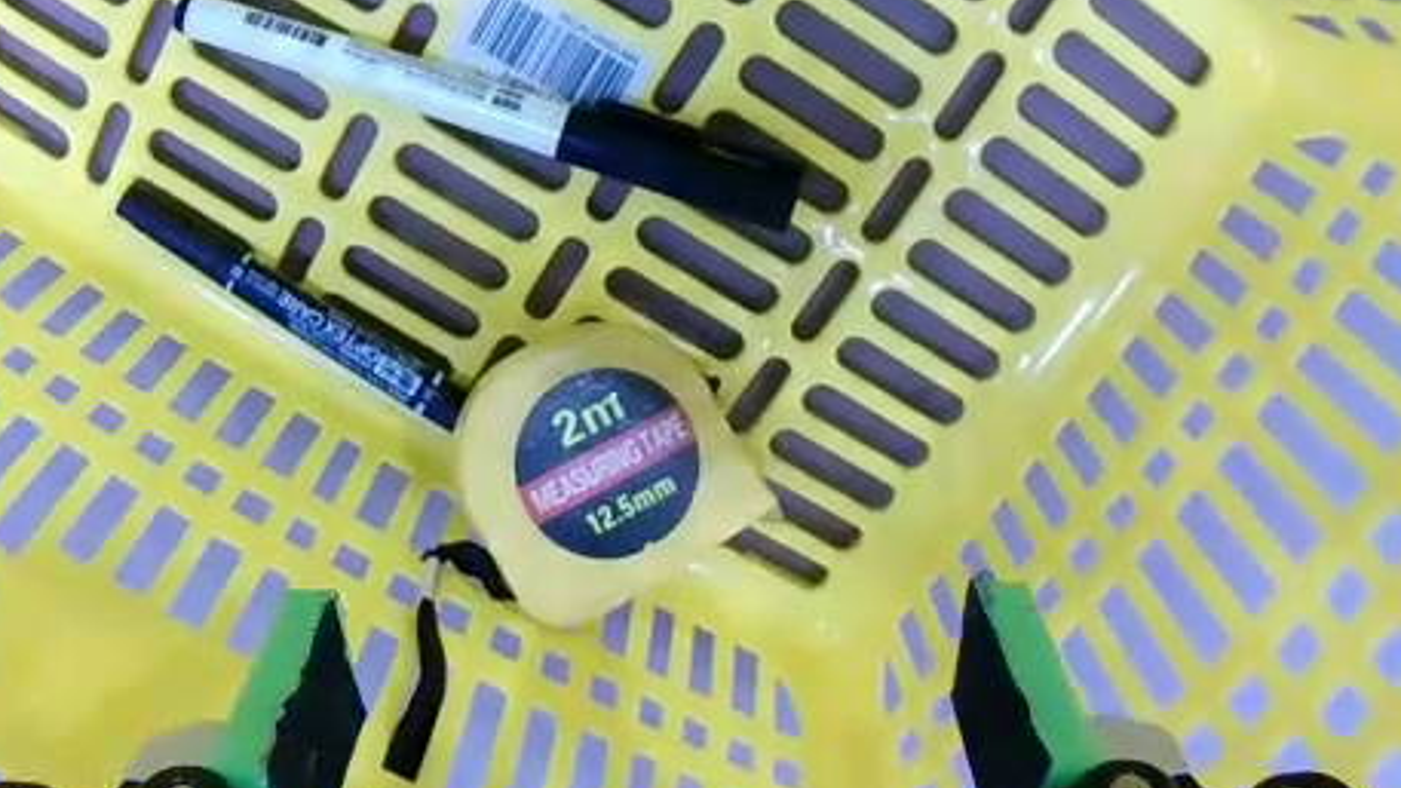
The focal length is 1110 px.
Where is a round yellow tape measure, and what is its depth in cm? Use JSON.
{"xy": [605, 467], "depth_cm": 22.6}
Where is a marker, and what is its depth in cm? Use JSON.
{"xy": [620, 139], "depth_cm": 22.3}
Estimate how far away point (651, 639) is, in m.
0.250
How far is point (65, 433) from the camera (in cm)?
20.2
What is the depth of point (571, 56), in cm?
22.9
